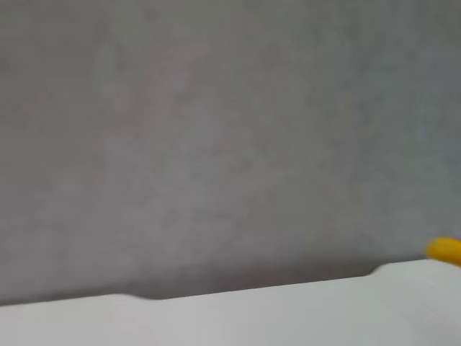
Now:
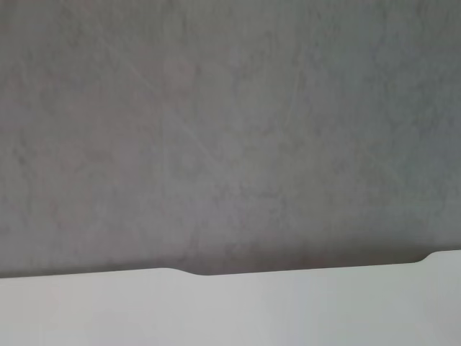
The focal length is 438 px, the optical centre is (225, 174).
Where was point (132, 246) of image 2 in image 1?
[79, 275]
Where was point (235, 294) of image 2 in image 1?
[185, 319]
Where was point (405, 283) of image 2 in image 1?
[353, 298]
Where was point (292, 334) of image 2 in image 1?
out of view
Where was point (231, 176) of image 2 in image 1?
[178, 200]
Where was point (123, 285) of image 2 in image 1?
[69, 316]
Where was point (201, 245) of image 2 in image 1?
[151, 270]
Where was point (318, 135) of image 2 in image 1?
[263, 156]
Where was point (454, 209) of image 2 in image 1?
[398, 222]
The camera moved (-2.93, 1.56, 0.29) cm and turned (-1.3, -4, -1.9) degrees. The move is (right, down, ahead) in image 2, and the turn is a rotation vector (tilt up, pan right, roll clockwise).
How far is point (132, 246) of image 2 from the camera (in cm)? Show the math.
Match in image 1: (79, 275)
Lens distortion: small
Corrected for the turn = (79, 275) rotated by (1.3, 4, 1.9) degrees = (110, 258)
Disparity in x = 110 − 132 = -22 px
Pixels from centre = 110 − 225 = -115 px
Depth = (focal length × move right − pixels from centre × move ahead) ÷ disparity = (438 × (-2.93) − (-115) × 0.29) ÷ (-22) = (-1283.34 − (-33.35)) ÷ (-22) = -1249.99 ÷ (-22) = 56.8 cm
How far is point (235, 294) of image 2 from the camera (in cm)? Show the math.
Match in image 1: (185, 319)
Lens distortion: small
Corrected for the turn = (185, 319) rotated by (1.3, 4, 1.9) degrees = (211, 307)
Disparity in x = 211 − 235 = -24 px
Pixels from centre = 211 − 225 = -14 px
Depth = (focal length × move right − pixels from centre × move ahead) ÷ disparity = (438 × (-2.93) − (-14) × 0.29) ÷ (-24) = (-1283.34 − (-4.06)) ÷ (-24) = -1279.28 ÷ (-24) = 53.3 cm
